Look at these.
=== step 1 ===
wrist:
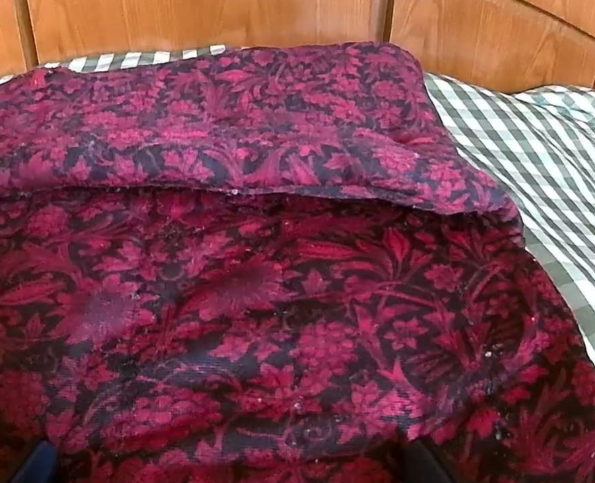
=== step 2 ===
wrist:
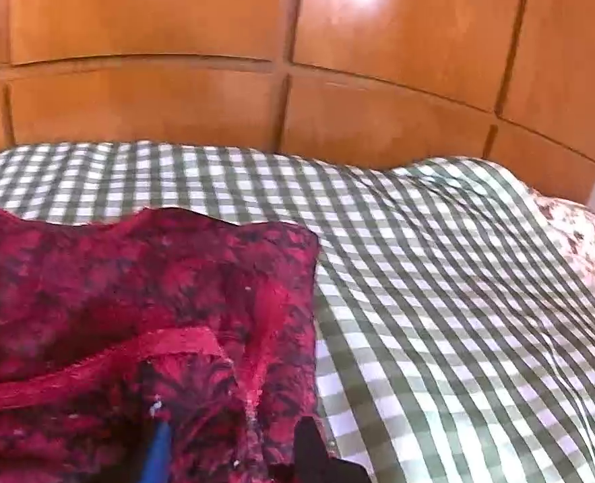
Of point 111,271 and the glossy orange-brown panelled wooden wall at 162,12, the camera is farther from the glossy orange-brown panelled wooden wall at 162,12.
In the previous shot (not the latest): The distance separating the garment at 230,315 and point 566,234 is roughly 22.7cm.
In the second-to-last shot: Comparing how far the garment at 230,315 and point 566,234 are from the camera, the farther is point 566,234.
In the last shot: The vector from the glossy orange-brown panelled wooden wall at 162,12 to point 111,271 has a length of 42.9cm.
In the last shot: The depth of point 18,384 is 13.7cm.
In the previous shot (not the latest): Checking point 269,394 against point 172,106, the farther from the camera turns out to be point 172,106.
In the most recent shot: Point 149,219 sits 31.4cm from the camera.
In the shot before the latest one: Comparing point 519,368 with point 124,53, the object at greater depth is point 124,53.
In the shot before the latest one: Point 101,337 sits 10.6cm from the camera.
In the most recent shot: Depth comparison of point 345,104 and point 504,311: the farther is point 345,104.
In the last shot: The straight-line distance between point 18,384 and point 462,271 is 43.2cm.
